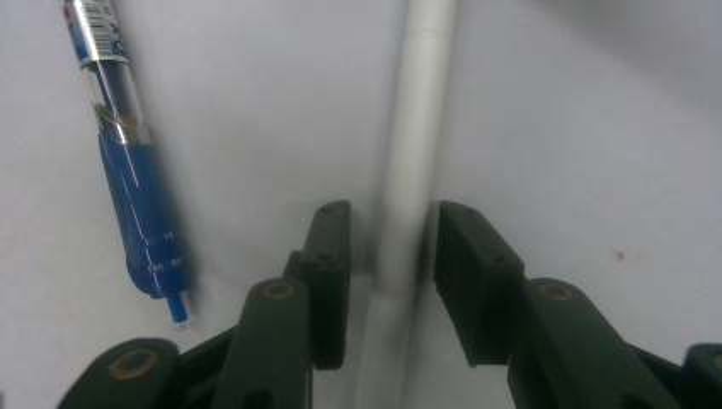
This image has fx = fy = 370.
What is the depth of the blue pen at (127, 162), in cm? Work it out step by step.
Actual size ≈ 1.3 cm
Edges: (105, 169), (154, 155)
Size in pixels = √((154 − 105)² + (169 − 155)²) = 51 px
Distance from the camera = focal length × actual size ÷ size in pixels = 370 × 1.3 ÷ 51 = 9.4 cm
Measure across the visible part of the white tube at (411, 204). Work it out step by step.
Actual size ≈ 1.1 cm
Edges: (383, 201), (428, 207)
Size in pixels = √((428 − 383)² + (207 − 201)²) = 45 px
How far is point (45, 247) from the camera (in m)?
0.114
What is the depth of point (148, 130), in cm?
10.5
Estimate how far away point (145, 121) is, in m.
0.107
